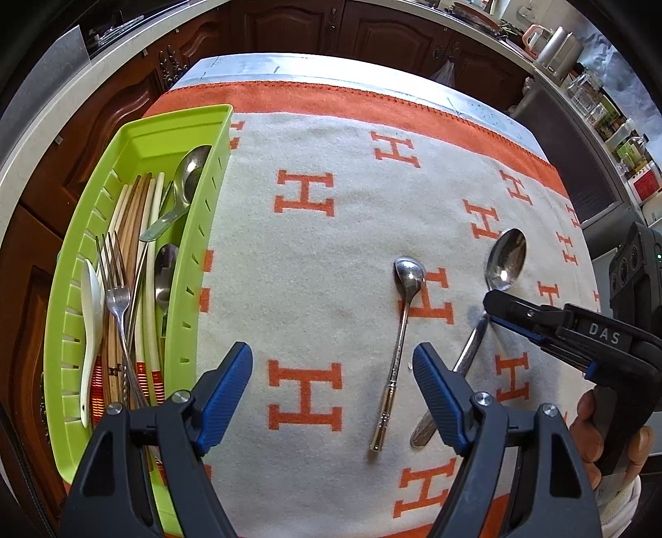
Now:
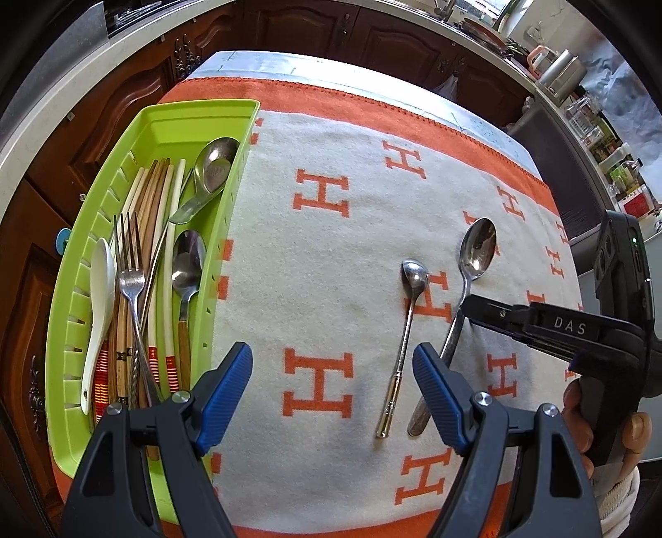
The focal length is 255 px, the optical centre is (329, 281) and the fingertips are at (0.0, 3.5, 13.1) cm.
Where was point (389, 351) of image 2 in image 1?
[382, 359]
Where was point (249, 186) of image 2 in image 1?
[229, 193]
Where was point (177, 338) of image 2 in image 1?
[161, 353]
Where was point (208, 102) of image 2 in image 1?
[184, 112]
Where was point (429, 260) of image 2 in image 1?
[425, 256]
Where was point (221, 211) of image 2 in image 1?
[190, 221]
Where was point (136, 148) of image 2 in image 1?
[118, 166]
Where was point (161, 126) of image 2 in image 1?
[142, 140]
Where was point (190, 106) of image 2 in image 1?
[167, 118]
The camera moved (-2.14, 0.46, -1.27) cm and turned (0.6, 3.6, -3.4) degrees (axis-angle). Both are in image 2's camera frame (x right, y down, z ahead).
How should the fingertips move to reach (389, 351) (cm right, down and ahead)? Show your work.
In image 1: (382, 359)
Lens distortion: small
With the camera's turn undone = (382, 359) rotated by (-0.6, -3.6, 3.4) degrees = (361, 364)
Parallax in x = 361 - 389 = -28 px
Pixels from centre = 361 - 329 = 32 px
Depth = (focal length * move right - pixels from centre * move ahead) / parallax = (255 * (-2.14) - 32 * (-1.27)) / (-28) = (-545.7 - (-40.64)) / (-28) = -505.06 / (-28) = 18.0 cm
Right of the camera ≈ 4.4 cm
Down from the camera ≈ 5.2 cm
Offset = (right, down, depth) - fingertips = (4.4, 5.2, 18.0) - (0.0, 3.5, 13.1) = (4.4, 1.7, 4.9) cm
Between the fingers? no
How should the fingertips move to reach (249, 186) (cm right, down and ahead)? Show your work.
In image 1: (229, 193)
Lens distortion: too large to triangulate
Estimated depth ≈ 19.3 cm
Right of the camera ≈ -6.6 cm
Down from the camera ≈ -7.8 cm
Offset = (right, down, depth) - fingertips = (-6.6, -7.8, 19.3) - (0.0, 3.5, 13.1) = (-6.6, -11.3, 6.2) cm
Between the fingers? no
